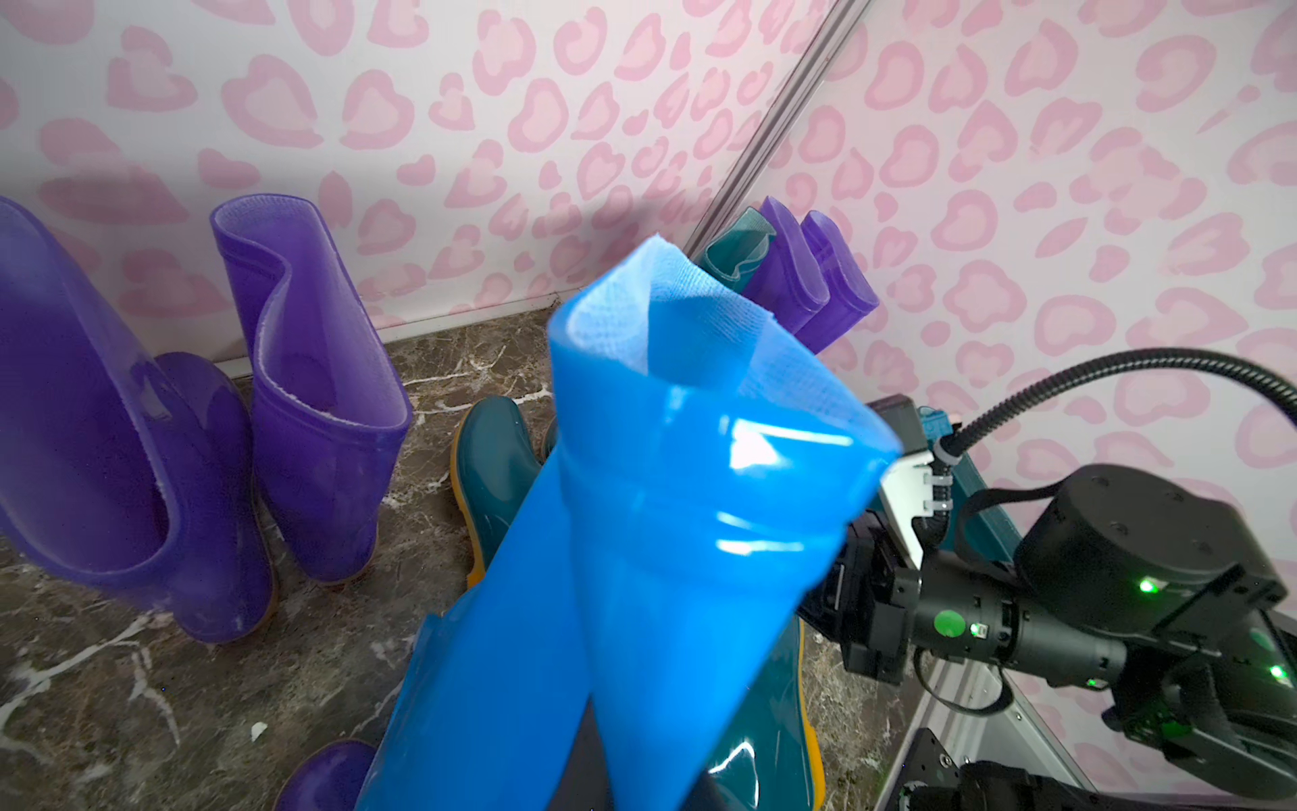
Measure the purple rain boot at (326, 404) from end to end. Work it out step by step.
Real size ≈ 27.9 cm
Edges: (290, 196), (357, 575)
Size in the image = sqrt((357 - 290)^2 + (575 - 196)^2) = 385 px
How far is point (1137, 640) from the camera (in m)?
0.225
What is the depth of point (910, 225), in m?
0.640
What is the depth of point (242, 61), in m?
0.306
